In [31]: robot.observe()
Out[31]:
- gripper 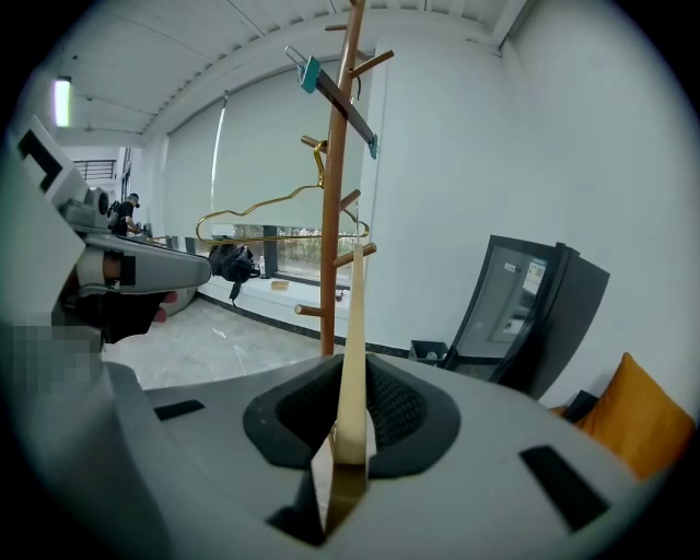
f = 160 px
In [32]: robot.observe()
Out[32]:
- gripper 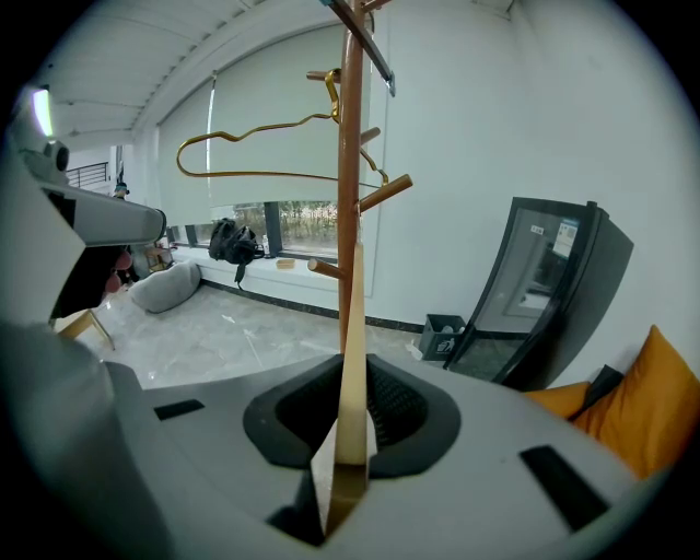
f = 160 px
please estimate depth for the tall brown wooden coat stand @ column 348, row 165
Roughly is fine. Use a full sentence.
The range from the camera to the tall brown wooden coat stand @ column 348, row 165 is 0.2 m.
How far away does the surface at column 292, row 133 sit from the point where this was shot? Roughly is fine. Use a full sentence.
The surface at column 292, row 133 is at a depth of 1.0 m.
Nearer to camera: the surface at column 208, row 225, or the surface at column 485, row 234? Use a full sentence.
In the depth comparison of the surface at column 208, row 225 and the surface at column 485, row 234, the closer one is the surface at column 485, row 234.
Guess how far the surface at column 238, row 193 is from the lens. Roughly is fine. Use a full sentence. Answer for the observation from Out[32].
The image puts the surface at column 238, row 193 at a depth of 1.3 m.
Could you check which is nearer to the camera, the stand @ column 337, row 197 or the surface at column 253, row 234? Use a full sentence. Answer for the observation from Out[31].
Out of the stand @ column 337, row 197 and the surface at column 253, row 234, closest to the camera is the stand @ column 337, row 197.
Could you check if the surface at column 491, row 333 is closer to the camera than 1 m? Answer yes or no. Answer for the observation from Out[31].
Yes
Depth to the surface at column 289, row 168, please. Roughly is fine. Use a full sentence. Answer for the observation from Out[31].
The depth of the surface at column 289, row 168 is 1.2 m.
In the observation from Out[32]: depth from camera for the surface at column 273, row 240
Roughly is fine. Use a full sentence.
The range from the camera to the surface at column 273, row 240 is 1.5 m.
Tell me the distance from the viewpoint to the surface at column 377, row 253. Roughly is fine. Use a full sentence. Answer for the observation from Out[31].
In camera coordinates, the surface at column 377, row 253 has a depth of 1.1 m.
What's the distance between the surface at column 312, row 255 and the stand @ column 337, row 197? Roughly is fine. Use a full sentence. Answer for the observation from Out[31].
The estimated distance from the stand @ column 337, row 197 to the surface at column 312, row 255 is 1.3 m.
